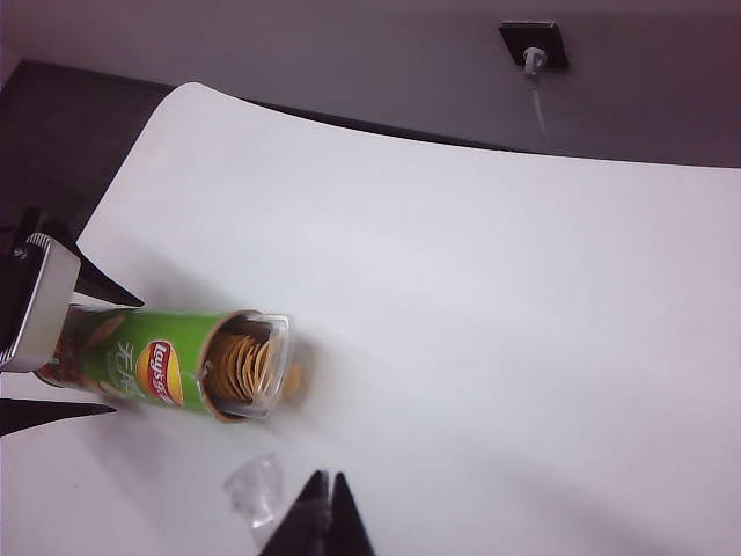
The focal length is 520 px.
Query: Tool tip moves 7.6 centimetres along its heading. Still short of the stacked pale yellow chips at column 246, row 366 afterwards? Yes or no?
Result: yes
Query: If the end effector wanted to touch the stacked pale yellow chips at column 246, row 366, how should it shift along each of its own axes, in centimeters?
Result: It's 7 centimetres left, 13 centimetres down and 18 centimetres forward.
